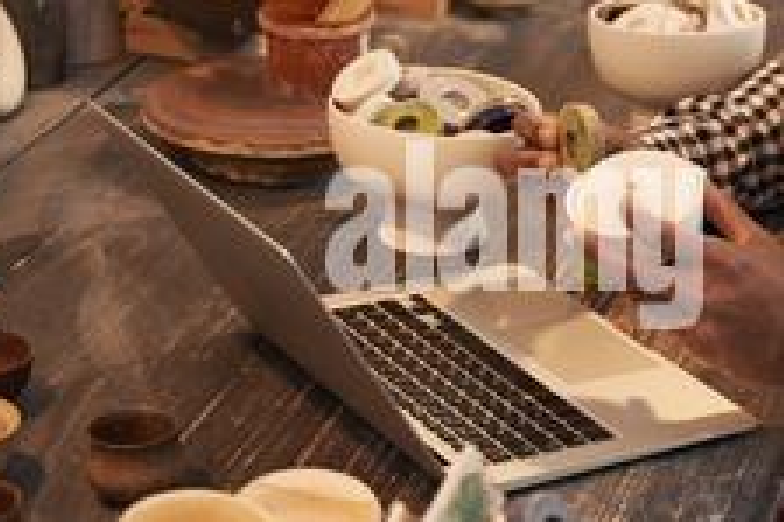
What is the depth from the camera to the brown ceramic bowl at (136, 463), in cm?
102.4
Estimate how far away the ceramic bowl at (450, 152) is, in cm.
140.3
